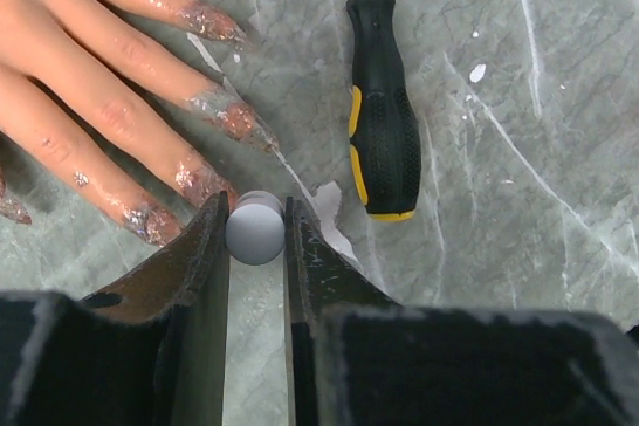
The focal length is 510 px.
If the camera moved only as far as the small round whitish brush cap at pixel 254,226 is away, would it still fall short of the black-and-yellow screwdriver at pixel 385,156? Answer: yes
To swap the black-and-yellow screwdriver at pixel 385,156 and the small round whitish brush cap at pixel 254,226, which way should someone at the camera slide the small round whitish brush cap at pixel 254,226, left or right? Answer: right
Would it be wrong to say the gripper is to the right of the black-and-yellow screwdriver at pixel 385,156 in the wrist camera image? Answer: yes
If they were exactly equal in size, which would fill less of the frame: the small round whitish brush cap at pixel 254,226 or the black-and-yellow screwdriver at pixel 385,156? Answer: the black-and-yellow screwdriver
